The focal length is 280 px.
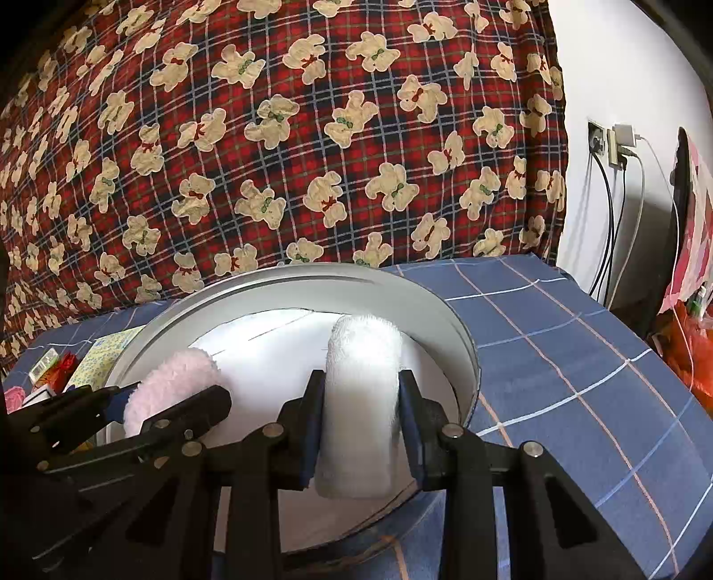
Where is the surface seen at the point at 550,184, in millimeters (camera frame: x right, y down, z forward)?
(323, -208, 348)

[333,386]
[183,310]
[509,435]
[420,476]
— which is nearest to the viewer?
[420,476]

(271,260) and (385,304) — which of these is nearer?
(385,304)

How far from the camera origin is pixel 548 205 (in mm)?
367

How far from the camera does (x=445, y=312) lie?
193mm

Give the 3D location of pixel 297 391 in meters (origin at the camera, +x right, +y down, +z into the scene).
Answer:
(-0.051, 0.068, 0.210)

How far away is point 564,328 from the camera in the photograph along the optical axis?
0.814 feet

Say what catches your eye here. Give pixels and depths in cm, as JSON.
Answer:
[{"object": "white towel roll", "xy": [361, 402], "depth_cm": 9.8}, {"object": "blue checked sheet", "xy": [579, 357], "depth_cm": 20.7}]

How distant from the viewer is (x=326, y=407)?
0.328 feet

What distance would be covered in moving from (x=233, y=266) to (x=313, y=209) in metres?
0.149

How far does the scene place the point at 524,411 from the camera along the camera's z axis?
173 mm

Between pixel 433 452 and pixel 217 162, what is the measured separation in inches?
15.19

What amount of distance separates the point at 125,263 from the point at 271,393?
1.179ft

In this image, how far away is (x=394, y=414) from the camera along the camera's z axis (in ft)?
0.326

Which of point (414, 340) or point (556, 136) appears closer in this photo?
point (414, 340)

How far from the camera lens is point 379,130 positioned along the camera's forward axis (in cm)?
31.6

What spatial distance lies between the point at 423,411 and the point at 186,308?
24.8cm

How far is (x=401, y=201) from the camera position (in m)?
0.372
